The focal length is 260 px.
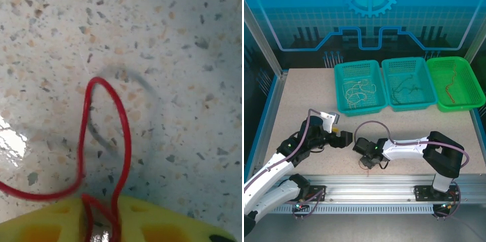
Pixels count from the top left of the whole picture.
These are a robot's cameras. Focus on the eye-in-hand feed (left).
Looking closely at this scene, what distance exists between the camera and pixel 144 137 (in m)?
0.091

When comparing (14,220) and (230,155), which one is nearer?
(14,220)

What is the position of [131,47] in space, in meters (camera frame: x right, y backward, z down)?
(0.003, -0.084, -0.024)

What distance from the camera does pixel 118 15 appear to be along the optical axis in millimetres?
82

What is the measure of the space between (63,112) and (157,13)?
0.044 metres

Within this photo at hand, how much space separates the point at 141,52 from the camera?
0.085 metres

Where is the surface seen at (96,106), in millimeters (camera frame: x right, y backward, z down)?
(-8, -87, -5)

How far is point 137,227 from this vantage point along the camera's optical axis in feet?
0.229

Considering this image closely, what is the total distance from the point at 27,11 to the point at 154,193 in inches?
2.94

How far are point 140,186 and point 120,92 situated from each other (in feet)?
0.111

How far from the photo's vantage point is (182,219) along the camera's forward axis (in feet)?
0.244

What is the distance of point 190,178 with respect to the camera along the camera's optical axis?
3.76 inches

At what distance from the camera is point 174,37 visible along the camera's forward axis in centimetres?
8.5

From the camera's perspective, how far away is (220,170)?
0.096m

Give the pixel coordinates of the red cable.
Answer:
(126, 137)
